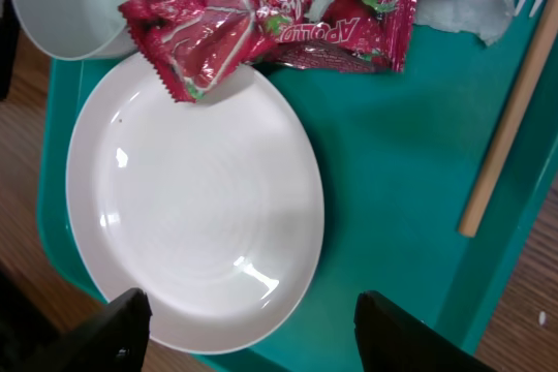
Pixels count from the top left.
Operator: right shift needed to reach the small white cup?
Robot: No
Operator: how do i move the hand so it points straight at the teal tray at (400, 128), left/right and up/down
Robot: 73 mm right; 28 mm up
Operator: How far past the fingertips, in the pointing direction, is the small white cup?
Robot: 171 mm
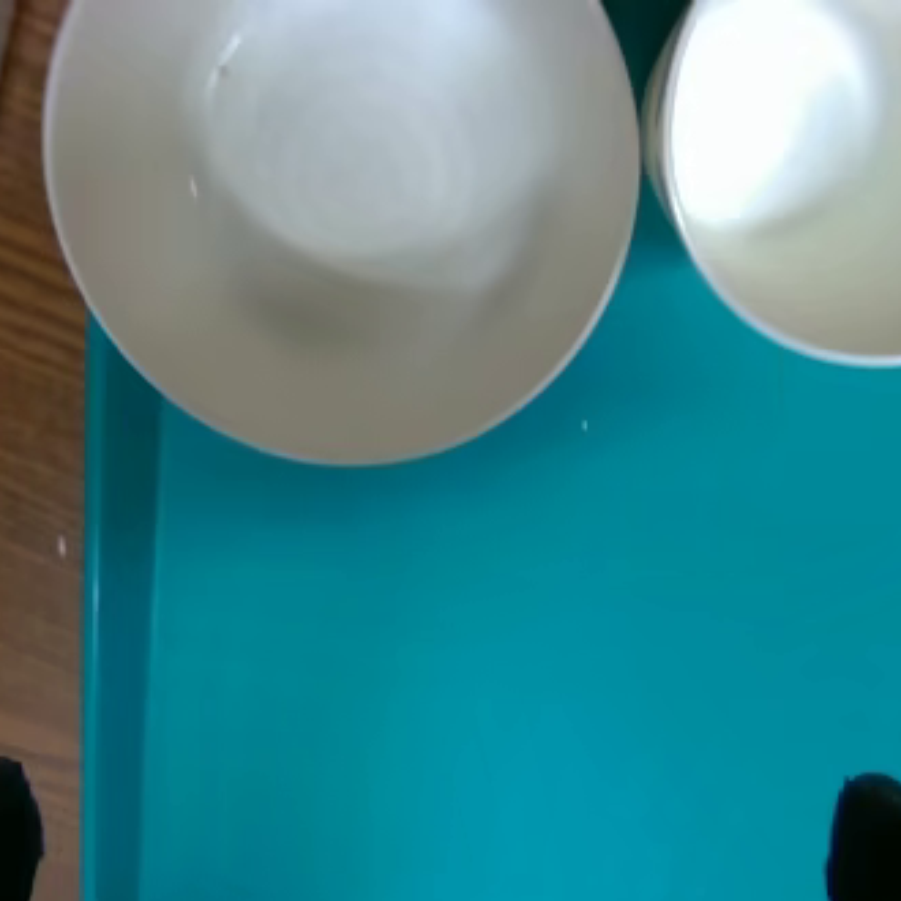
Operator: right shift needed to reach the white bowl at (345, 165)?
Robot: No
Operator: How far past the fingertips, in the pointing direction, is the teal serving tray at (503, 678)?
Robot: 153 mm
